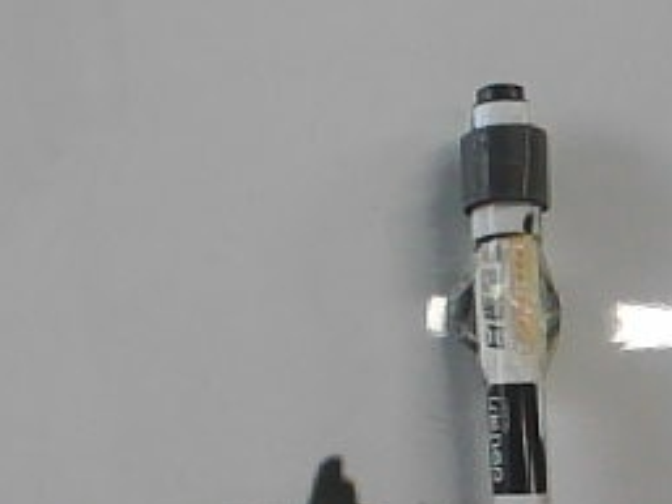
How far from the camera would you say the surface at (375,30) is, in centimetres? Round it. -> 38 centimetres
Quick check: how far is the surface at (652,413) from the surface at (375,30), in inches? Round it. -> 5 inches
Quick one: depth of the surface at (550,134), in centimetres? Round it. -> 37 centimetres
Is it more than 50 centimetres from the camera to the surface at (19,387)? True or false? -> false
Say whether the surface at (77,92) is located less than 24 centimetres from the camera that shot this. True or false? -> false
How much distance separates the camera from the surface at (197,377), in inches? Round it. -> 14 inches
